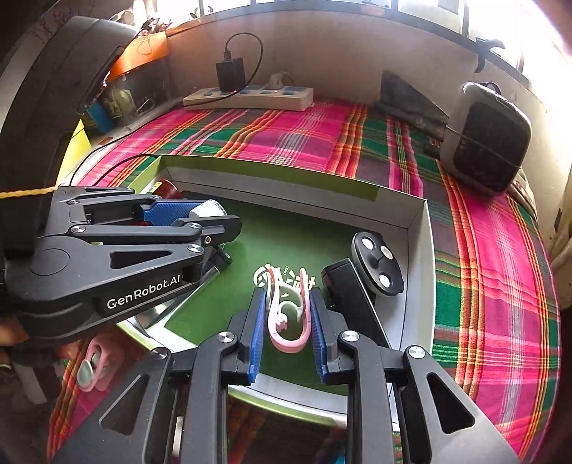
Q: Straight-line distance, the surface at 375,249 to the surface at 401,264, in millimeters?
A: 33 mm.
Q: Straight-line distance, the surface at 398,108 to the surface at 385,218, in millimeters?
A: 300 mm.
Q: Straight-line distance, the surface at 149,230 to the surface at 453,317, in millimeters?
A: 196 mm.
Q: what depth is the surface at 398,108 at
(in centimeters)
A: 30.9 cm.
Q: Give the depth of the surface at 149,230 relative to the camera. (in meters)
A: 0.086 m.
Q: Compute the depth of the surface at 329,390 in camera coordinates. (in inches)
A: 3.9 in.
